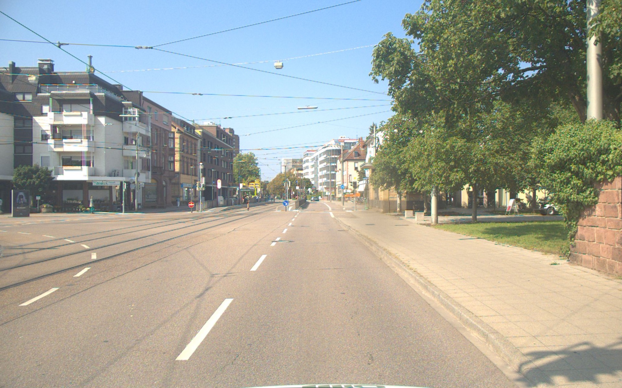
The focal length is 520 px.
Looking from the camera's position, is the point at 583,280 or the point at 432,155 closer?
the point at 583,280

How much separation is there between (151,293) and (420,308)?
438 centimetres

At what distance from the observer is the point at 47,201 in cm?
5752

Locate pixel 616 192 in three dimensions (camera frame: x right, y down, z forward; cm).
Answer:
(486, 3, 849)

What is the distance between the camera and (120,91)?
69285 millimetres

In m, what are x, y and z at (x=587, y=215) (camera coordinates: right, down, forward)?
(4.88, 0.43, 9.41)

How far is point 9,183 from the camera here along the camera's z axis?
56.4 meters

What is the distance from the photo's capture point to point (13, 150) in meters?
57.5

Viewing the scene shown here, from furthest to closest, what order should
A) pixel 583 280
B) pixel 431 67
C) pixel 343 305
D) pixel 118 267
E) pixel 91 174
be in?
pixel 91 174, pixel 431 67, pixel 118 267, pixel 583 280, pixel 343 305

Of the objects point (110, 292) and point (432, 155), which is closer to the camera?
point (110, 292)

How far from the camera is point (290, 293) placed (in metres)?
8.25

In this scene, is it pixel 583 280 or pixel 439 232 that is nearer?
pixel 583 280

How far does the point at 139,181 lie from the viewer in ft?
195

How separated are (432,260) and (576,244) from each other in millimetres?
2918

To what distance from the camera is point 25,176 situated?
51845 mm

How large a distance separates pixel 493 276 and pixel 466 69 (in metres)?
7.09

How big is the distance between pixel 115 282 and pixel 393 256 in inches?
251

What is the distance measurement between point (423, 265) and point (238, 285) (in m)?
3.93

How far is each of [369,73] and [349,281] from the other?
879 cm

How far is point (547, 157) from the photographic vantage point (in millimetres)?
9733

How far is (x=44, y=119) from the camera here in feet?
189

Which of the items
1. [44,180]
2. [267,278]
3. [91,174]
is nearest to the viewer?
[267,278]

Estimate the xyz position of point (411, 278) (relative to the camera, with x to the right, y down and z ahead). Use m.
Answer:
(1.80, 1.58, 9.84)
